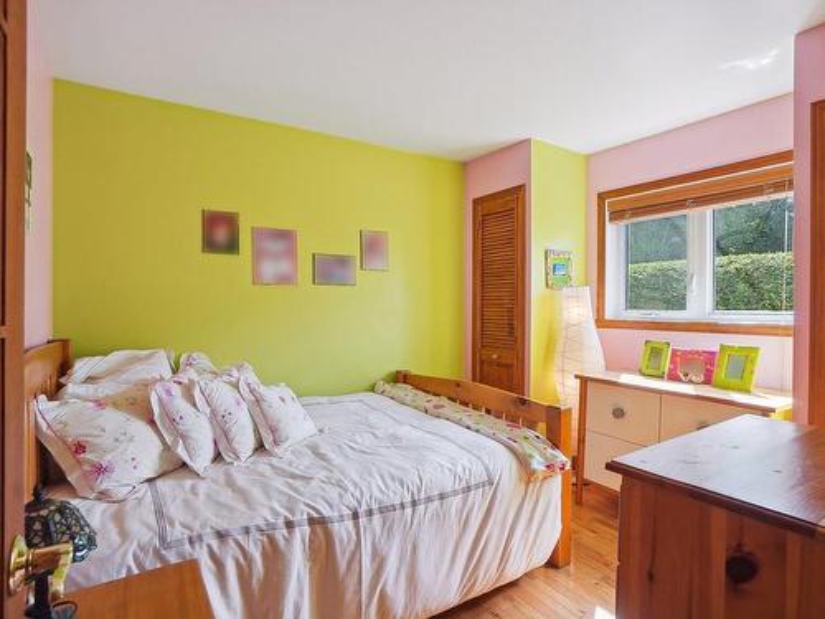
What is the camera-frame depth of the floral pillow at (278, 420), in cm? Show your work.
Edges: (243, 378), (280, 452)
True span across the view ≈ 34.8 cm
Span in pixels = √((280 - 243)² + (452 - 378)²) = 83 px
Focal length ≈ 450 px
Distance = focal length · true span / span in pixels = 450 · 34.8 / 83 = 188.7 cm
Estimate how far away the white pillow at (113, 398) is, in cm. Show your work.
Edges: (55, 398), (149, 398)
True span across the view ≈ 34.5 cm
Span in pixels = 149 - 55 = 94 px
Distance = focal length · true span / span in pixels = 450 · 34.5 / 94 = 165.2 cm
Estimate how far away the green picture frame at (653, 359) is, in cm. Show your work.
Edges: (658, 340), (652, 377)
True span across the view ≈ 21.7 cm
Span in pixels = √((658 - 652)² + (377 - 340)²) = 37 px
Distance = focal length · true span / span in pixels = 450 · 21.7 / 37 = 263.9 cm
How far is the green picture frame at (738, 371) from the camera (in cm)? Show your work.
Edges: (739, 345), (732, 390)
True span across the view ≈ 22.5 cm
Span in pixels = √((739 - 732)² + (390 - 345)²) = 46 px
Distance = focal length · true span / span in pixels = 450 · 22.5 / 46 = 220.1 cm
